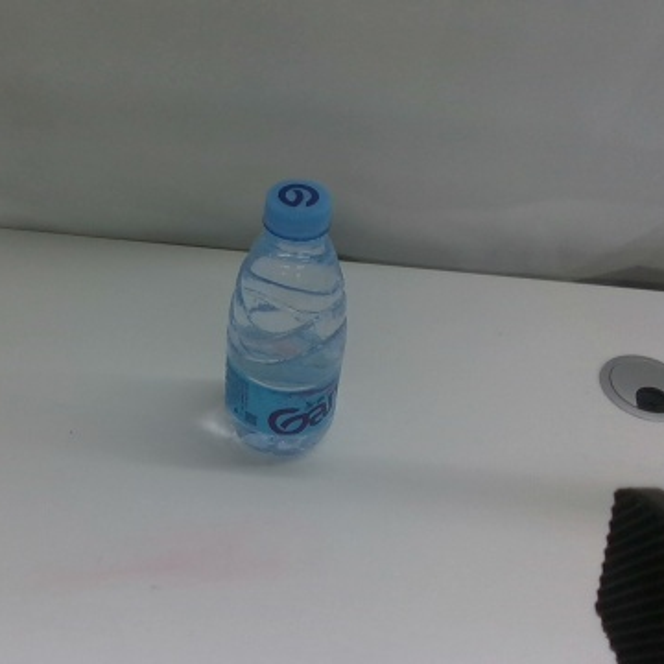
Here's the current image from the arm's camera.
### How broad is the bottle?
About 0.062 meters.

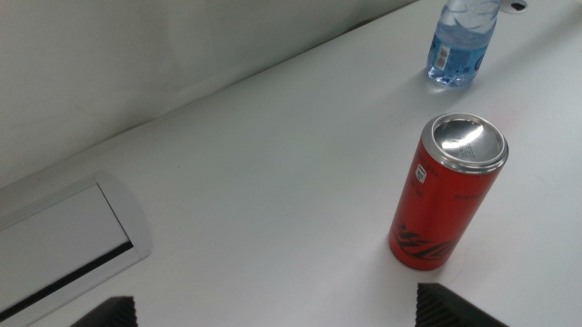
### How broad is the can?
About 0.053 meters.

